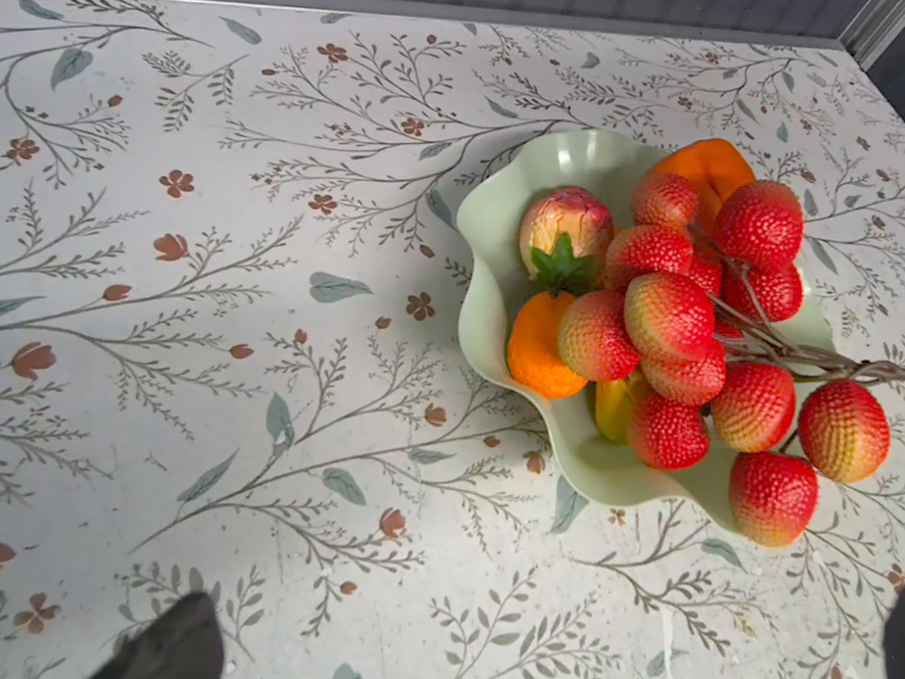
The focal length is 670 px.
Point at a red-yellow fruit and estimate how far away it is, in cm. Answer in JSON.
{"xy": [752, 412], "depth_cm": 28.9}
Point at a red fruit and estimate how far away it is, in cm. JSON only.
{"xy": [772, 482], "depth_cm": 27.5}
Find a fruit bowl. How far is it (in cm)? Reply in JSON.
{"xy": [593, 159], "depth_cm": 41.5}
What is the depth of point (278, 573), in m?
0.274
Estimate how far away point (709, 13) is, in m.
0.719
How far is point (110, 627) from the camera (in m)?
0.244
